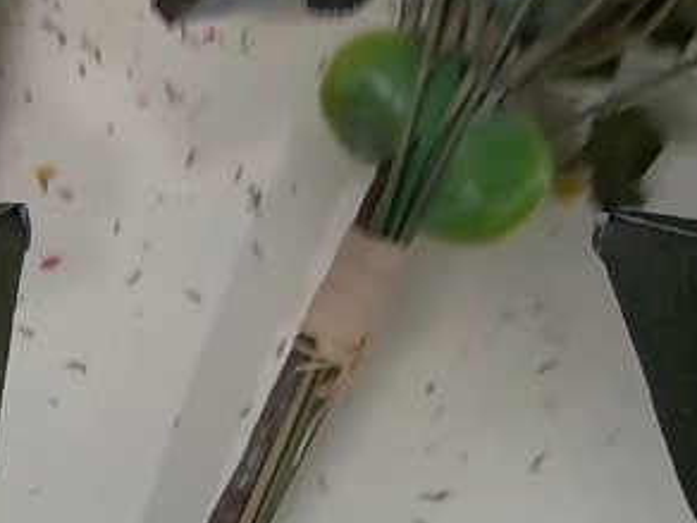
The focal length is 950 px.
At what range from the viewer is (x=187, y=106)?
0.206m

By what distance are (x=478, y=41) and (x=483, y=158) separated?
21 millimetres

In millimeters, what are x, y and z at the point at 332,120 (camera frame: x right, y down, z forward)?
(-3, -28, 184)

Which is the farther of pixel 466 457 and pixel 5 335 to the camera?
pixel 466 457

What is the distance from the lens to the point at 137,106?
8.10 inches

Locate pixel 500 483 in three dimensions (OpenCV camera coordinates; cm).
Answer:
(3.0, 4.4, 20.2)

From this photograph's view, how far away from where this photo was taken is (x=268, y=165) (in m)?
0.206

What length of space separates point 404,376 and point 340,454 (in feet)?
0.068

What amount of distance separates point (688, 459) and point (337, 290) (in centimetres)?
9.6

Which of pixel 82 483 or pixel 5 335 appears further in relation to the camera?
pixel 82 483

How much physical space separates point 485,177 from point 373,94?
2.6cm

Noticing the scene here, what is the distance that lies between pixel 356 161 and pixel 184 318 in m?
0.050

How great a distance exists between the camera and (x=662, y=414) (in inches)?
4.01

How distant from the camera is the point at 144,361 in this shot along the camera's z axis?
20.2 cm

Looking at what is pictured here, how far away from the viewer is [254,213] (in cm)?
20.5

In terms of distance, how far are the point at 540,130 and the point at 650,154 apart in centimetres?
3.4

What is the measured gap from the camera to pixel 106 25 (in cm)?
20.7

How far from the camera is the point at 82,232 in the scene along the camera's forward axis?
0.203 metres

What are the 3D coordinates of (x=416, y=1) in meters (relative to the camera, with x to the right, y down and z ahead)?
(0.013, -0.049, 0.176)

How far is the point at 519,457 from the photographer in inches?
7.97
